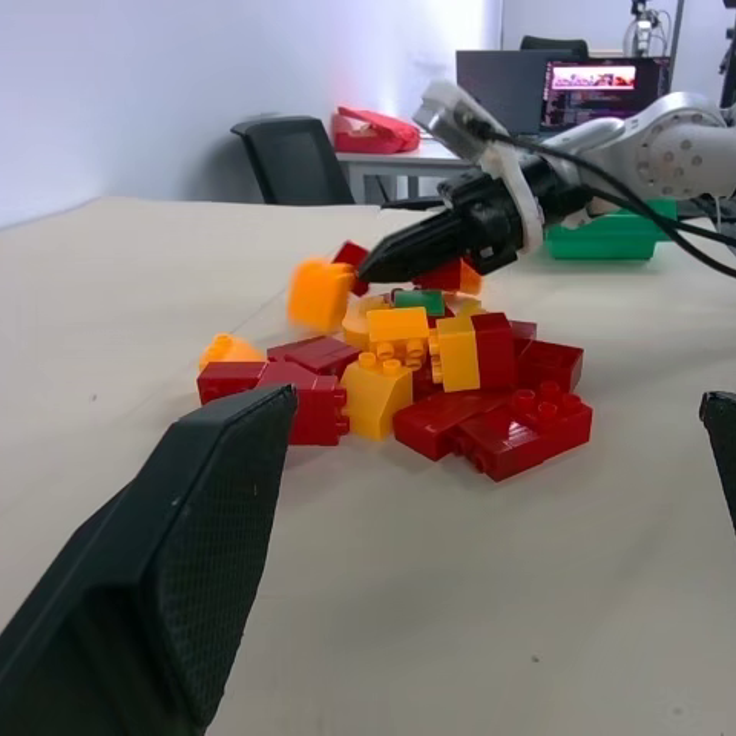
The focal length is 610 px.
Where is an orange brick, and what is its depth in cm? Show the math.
Location: (322, 292)
Endpoints: (288, 288), (347, 302)
Apparent span = √((347 − 288)² + (302 − 288)²) = 61 px
True span ≈ 4.1 cm
Depth = focal length × true span ÷ apparent span = 610 × 4.1 ÷ 61 = 41.0 cm
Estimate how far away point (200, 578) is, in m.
0.066
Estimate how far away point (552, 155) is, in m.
0.350
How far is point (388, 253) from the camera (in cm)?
36.7
